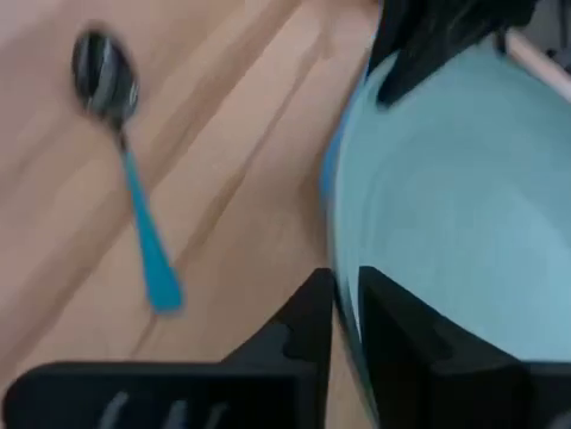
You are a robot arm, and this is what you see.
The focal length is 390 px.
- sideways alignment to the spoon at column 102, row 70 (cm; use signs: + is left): 14.1
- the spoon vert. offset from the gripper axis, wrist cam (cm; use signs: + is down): -5.6
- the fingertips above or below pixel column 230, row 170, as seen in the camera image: below
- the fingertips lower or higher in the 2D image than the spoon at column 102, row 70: lower
